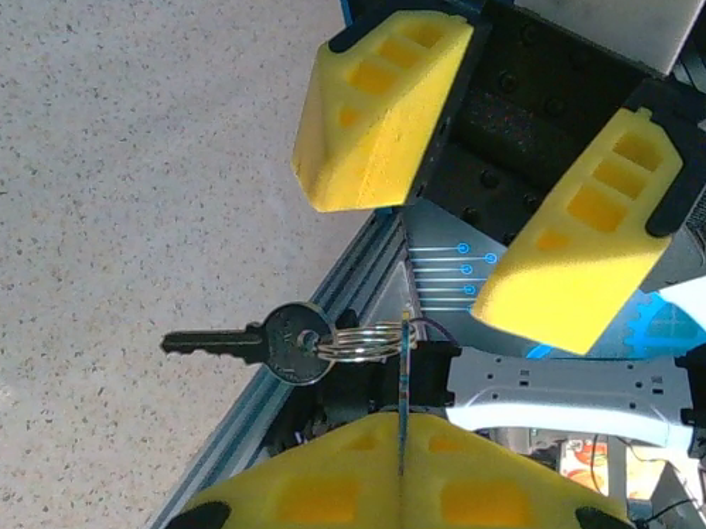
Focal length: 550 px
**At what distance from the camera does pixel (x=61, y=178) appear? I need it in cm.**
31.5

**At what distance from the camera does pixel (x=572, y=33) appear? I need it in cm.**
15.1

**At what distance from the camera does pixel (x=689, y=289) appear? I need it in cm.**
28.7

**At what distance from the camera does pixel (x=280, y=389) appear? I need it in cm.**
51.7

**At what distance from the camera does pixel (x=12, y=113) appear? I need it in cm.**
28.9

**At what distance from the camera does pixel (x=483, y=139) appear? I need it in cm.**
17.1

